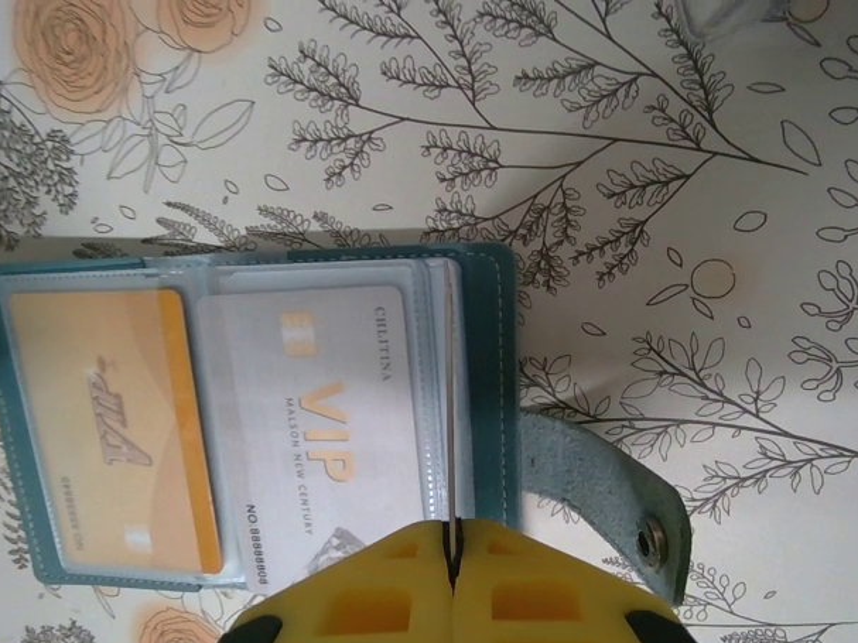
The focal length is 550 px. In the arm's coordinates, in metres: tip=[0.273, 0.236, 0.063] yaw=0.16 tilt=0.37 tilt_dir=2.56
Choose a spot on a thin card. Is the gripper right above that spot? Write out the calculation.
Thin card: pixel (307, 366)
Where the gripper would land: (498, 452)
Gap right in the image ≈ -0.046 m
Gap up in the image ≈ 0.021 m
Image right, in the arm's axes = (cos(yaw), sin(yaw)) = (cos(0.16), sin(0.16)) = (0.987, 0.159)
Image up, in the arm's axes = (-sin(yaw), cos(yaw)) = (-0.159, 0.987)
Move = gap right × image right + gap up × image up = -0.046 × (0.987, 0.159) + 0.021 × (-0.159, 0.987) = (-0.049, 0.013) m
New position = tip + move = (0.273, 0.236) + (-0.049, 0.013) = (0.224, 0.249) m
Length of the move = √((-0.049)² + 0.013²) = 0.051 m
Lined up (within 0.02 m)? 0.051 ≥ 0.02, so no
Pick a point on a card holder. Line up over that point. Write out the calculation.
Card holder: pixel (222, 420)
Where the gripper would land: (498, 452)
Gap right in the image ≈ -0.073 m
Gap up in the image ≈ 0.005 m
Image right, in the arm's axes = (cos(yaw), sin(yaw)) = (cos(0.16), sin(0.16)) = (0.987, 0.159)
Image up, in the arm's axes = (-sin(yaw), cos(yaw)) = (-0.159, 0.987)
Move = gap right × image right + gap up × image up = -0.073 × (0.987, 0.159) + 0.005 × (-0.159, 0.987) = (-0.073, -0.007) m
New position = tip + move = (0.273, 0.236) + (-0.073, -0.007) = (0.200, 0.229) m
Length of the move = √((-0.073)² + (-0.007)²) = 0.073 m
Lined up already (within 0.02 m)? 0.073 ≥ 0.02, so no
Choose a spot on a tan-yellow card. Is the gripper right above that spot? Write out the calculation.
Tan-yellow card: pixel (106, 370)
Where the gripper would land: (498, 452)
Gap right in the image ≈ -0.109 m
Gap up in the image ≈ 0.017 m
Image right, in the arm's axes = (cos(yaw), sin(yaw)) = (cos(0.16), sin(0.16)) = (0.987, 0.159)
Image up, in the arm's axes = (-sin(yaw), cos(yaw)) = (-0.159, 0.987)
Move = gap right × image right + gap up × image up = -0.109 × (0.987, 0.159) + 0.017 × (-0.159, 0.987) = (-0.110, -0.001) m
New position = tip + move = (0.273, 0.236) + (-0.110, -0.001) = (0.163, 0.235) m
Length of the move = √((-0.110)² + (-0.001)²) = 0.110 m
Lined up (within 0.02 m)? 0.110 ≥ 0.02, so no
